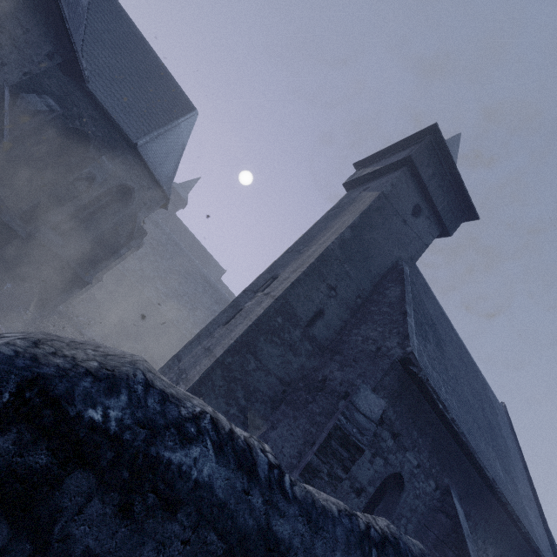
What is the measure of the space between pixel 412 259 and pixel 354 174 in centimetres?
541

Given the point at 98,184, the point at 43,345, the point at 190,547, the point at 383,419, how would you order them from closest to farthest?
1. the point at 190,547
2. the point at 43,345
3. the point at 383,419
4. the point at 98,184

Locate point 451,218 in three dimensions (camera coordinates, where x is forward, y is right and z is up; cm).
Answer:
(1136, 705, 247)

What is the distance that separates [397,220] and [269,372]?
7.07 m

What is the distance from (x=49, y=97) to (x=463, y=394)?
18.9m

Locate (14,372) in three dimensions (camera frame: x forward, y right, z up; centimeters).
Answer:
(108, -102, -36)

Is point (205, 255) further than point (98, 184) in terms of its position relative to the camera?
Yes

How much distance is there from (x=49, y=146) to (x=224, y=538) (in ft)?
47.1

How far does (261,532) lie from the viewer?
4.58ft

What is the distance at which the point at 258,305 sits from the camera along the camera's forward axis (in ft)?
28.4

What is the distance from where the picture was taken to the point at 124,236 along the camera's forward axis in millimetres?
12773

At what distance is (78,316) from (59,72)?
1146 cm

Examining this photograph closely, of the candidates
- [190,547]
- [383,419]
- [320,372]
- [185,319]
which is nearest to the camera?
[190,547]

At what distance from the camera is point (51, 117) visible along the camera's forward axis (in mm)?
10602

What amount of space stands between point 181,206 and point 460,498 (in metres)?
44.4

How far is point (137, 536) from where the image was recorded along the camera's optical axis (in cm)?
115

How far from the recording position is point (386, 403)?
22.2 feet

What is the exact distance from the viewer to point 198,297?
30219 millimetres

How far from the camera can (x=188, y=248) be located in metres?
43.1

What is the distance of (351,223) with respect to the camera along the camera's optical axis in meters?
9.33

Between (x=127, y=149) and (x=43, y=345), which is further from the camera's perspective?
(x=127, y=149)

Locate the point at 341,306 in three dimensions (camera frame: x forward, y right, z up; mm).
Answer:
(9172, 2078, -932)

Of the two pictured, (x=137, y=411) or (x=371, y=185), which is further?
(x=371, y=185)
